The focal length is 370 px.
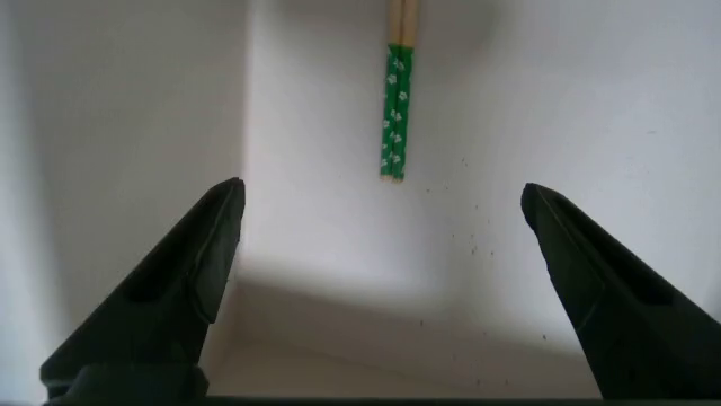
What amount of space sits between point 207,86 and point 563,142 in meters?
0.195

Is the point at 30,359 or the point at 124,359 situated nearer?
the point at 124,359

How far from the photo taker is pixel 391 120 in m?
0.209

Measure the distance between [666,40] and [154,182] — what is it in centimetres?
25.6

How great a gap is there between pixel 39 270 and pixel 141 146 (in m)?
0.054

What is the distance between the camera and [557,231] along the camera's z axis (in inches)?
4.01

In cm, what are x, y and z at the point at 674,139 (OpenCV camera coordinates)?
(17.6, -3.6, 20.4)

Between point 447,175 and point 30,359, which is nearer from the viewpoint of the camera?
point 30,359

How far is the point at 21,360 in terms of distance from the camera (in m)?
0.121

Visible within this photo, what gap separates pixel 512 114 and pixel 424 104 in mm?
50

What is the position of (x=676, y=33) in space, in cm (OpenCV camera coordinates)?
(16.0, -8.6, 18.4)

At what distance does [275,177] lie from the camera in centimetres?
22.9

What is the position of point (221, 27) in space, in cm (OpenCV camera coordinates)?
(-6.6, -8.3, 17.4)

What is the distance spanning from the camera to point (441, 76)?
20.4cm

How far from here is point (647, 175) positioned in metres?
0.213

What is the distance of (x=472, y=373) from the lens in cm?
27.7

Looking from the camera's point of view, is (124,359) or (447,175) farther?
(447,175)

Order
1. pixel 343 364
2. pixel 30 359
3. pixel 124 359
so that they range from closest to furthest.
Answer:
pixel 124 359, pixel 30 359, pixel 343 364

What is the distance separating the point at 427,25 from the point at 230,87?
10.9cm

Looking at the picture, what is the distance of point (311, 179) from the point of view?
0.754ft

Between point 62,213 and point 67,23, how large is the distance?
0.058m

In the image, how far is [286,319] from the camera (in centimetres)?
27.5

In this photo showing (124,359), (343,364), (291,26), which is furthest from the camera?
(343,364)
